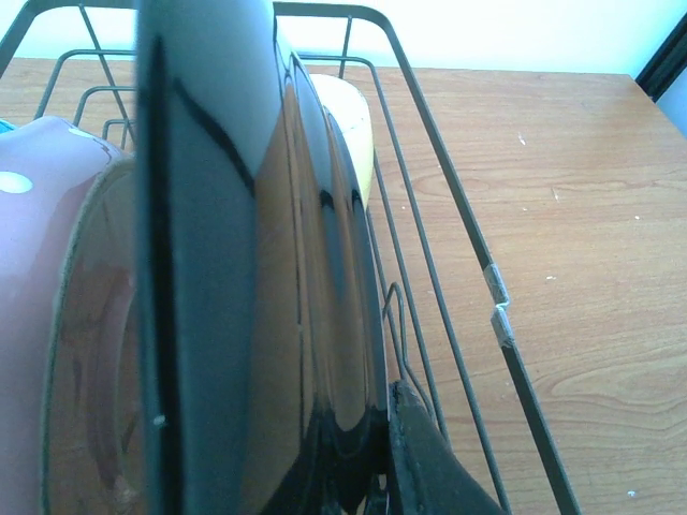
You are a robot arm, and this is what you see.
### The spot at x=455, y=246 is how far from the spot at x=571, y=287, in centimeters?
9.8 cm

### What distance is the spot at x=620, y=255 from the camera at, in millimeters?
362 mm

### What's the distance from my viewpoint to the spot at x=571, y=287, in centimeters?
33.7 cm

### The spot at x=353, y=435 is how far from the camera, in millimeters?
67 mm

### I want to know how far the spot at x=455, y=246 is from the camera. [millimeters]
348 mm

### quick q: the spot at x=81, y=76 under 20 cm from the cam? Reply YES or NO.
NO

